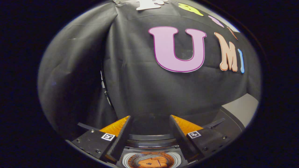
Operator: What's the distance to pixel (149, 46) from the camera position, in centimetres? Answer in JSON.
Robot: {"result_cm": 30.7}
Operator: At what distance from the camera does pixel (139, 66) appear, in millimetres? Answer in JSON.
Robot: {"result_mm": 339}
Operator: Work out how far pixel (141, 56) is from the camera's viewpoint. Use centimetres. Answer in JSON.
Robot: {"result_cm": 32.6}
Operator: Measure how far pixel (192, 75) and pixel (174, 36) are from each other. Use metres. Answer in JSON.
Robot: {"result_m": 0.233}
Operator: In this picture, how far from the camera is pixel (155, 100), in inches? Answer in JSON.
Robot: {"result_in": 14.9}
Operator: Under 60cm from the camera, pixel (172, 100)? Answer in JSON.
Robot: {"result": true}
